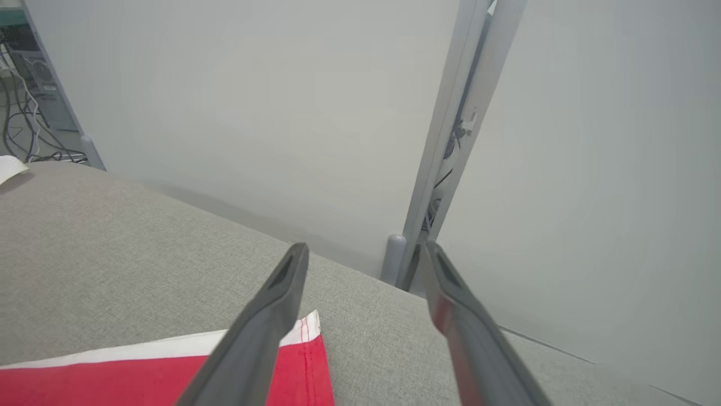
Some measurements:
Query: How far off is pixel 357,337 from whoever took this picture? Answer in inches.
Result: 9.9 in
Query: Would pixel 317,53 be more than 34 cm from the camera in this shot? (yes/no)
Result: Yes
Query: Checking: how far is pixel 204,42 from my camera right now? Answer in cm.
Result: 48.5 cm
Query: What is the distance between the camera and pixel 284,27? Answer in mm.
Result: 425 mm
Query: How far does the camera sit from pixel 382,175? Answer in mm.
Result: 502 mm
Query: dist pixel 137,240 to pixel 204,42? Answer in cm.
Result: 38.8 cm
